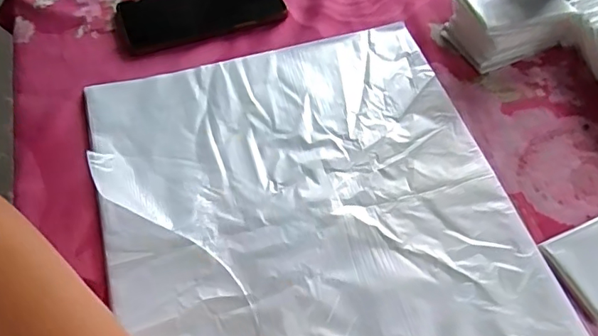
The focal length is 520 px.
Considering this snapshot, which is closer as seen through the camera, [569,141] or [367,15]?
[569,141]

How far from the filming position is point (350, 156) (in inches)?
17.05

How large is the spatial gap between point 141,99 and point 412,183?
0.790 ft

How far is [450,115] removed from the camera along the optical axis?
458mm

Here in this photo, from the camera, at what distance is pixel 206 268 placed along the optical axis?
0.370 m

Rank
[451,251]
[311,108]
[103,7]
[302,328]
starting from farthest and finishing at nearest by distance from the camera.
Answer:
[103,7] > [311,108] > [451,251] > [302,328]

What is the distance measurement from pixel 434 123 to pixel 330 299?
0.590 feet

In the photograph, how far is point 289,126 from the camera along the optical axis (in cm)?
44.1

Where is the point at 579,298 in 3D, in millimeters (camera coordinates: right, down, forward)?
(194, 91, 385)

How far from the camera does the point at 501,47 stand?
49.0 centimetres

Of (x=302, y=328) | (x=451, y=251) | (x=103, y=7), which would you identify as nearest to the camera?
(x=302, y=328)

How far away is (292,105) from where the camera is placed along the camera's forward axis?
1.482 ft

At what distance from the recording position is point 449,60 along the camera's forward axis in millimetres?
502

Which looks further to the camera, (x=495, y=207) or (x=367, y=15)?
(x=367, y=15)

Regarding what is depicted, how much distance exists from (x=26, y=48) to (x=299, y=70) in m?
0.274

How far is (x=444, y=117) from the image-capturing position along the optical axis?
45.6 centimetres

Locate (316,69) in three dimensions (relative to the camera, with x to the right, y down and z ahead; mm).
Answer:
(15, -90, 478)

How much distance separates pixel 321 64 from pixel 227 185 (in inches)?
5.98

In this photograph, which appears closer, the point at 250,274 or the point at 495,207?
the point at 250,274

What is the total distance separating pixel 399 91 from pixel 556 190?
0.483 feet

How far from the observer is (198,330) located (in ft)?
1.141

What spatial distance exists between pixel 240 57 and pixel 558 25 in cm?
28.8

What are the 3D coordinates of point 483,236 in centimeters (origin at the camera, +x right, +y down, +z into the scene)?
(13.6, 5.1, 40.2)
